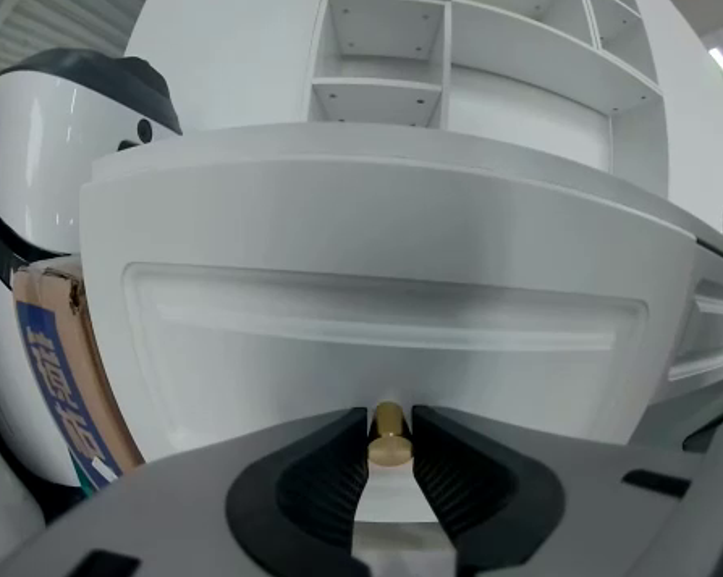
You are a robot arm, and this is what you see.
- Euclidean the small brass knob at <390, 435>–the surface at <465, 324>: 0.06 m
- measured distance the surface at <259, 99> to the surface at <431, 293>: 0.85 m
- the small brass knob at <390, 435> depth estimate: 0.10 m
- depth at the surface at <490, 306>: 0.11 m
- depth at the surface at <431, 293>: 0.11 m
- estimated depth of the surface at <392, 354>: 0.11 m
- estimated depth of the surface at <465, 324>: 0.11 m
